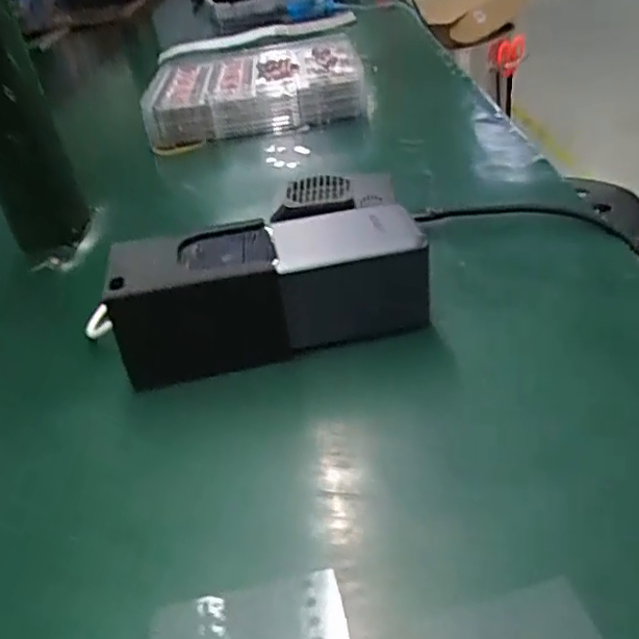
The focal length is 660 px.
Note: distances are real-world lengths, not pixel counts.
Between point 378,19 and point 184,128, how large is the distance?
48.1 cm

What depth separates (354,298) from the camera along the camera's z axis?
12.65 inches

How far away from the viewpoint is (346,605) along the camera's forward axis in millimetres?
219

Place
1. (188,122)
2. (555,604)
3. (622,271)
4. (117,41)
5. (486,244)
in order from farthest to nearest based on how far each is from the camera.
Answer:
(117,41) > (188,122) > (486,244) > (622,271) > (555,604)

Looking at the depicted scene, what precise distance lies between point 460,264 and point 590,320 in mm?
86

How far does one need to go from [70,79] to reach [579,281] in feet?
4.302

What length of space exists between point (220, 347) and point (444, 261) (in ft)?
0.489

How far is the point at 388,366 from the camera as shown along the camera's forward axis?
0.328 metres

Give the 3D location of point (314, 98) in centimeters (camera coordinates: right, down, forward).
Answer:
(-0.4, -20.4, 60.7)

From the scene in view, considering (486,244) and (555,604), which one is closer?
(555,604)

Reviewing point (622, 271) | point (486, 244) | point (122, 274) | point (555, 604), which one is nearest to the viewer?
point (555, 604)

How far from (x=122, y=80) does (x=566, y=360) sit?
4.418ft

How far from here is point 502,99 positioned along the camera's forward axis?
188.1 centimetres

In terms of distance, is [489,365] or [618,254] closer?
[489,365]

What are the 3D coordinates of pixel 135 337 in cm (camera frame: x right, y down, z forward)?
(-8.7, 0.9, 30.9)

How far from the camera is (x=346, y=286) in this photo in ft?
1.042

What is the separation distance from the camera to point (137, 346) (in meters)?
0.312

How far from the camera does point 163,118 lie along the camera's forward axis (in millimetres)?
607

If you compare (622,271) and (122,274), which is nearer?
(122,274)

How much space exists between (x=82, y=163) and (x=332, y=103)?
1090 millimetres

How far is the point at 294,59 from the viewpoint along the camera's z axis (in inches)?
27.09

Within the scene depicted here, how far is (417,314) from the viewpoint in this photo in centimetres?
33.4

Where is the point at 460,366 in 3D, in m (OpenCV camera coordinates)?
(0.069, 0.023, 0.320)
